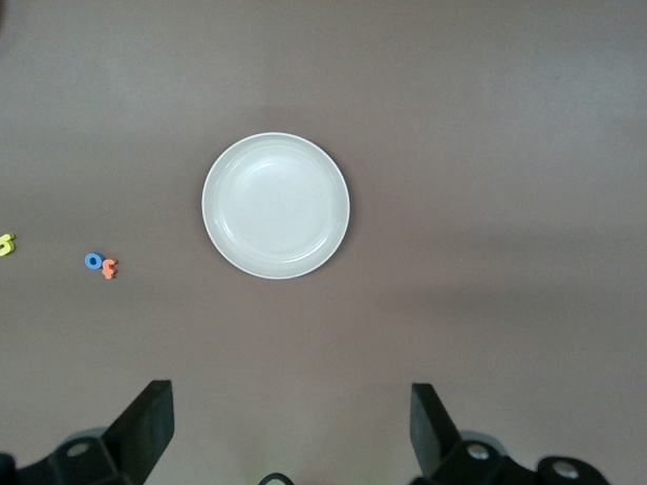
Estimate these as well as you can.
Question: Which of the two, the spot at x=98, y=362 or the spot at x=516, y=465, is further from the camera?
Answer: spot at x=98, y=362

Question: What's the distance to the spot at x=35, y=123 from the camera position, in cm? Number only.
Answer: 55.0

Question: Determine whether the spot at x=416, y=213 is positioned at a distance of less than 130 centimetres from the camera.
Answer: yes

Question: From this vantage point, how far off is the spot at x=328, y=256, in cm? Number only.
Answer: 56.5

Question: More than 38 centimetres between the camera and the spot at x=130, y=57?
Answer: yes

